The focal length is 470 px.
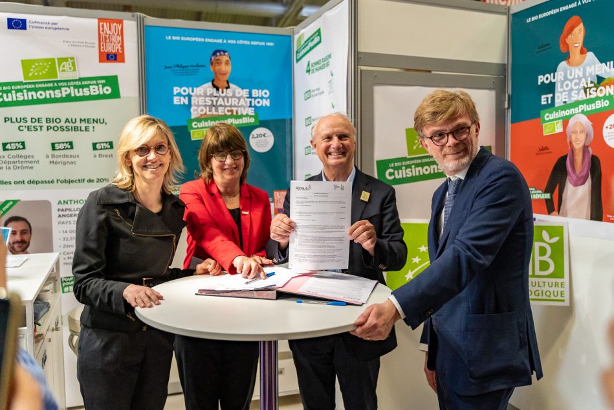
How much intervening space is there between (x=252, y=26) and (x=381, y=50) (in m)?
1.21

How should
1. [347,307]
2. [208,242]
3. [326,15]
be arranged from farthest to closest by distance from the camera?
[326,15]
[208,242]
[347,307]

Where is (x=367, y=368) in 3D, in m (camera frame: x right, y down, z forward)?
(0.25, 0.67, 1.94)

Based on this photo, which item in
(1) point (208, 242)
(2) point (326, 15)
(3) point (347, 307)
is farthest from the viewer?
(2) point (326, 15)

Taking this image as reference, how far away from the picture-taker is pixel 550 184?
8.66 feet

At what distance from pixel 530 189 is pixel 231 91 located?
2.15 meters

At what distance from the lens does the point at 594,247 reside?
2342mm

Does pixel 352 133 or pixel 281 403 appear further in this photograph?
pixel 281 403

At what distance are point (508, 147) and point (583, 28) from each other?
80cm

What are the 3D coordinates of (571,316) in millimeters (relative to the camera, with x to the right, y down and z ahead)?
(1390, 584, 2479)

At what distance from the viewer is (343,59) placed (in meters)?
2.70

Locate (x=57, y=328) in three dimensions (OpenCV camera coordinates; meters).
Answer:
(-1.45, 0.71, 2.74)

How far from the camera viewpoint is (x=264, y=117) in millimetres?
3605

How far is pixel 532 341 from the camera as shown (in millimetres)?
1573

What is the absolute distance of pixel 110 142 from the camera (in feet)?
10.6

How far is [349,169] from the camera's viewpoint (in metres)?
2.09

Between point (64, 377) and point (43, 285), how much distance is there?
81 cm

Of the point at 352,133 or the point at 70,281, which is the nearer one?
the point at 352,133

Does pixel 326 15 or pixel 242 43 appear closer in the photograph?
pixel 326 15

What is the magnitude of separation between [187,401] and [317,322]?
99cm

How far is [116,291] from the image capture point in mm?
1615

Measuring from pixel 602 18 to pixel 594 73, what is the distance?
0.85ft

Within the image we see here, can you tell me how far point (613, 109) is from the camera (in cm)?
225
